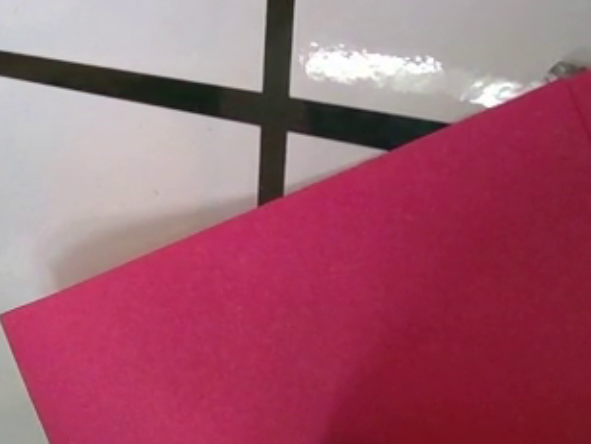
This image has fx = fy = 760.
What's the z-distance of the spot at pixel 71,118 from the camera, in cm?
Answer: 11.2 cm
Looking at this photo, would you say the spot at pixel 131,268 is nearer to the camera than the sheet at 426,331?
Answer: no
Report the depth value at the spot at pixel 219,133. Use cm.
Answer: 9.5 cm
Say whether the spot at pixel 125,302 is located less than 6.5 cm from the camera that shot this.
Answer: no
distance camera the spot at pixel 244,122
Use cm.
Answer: 9.2 cm
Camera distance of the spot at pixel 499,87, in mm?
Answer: 72 mm
